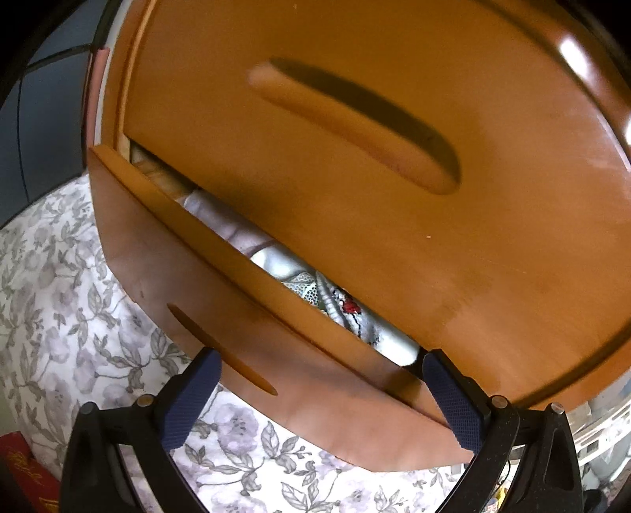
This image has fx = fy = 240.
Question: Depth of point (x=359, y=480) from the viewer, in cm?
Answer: About 27.5 centimetres.

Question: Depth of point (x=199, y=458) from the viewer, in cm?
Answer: About 21.7 centimetres.

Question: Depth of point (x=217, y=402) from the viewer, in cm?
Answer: About 28.1 centimetres.

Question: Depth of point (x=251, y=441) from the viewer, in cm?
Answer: About 26.5 centimetres.

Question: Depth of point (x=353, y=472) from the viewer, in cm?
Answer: About 28.2 centimetres.

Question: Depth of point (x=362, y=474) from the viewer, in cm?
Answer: About 28.3 centimetres.

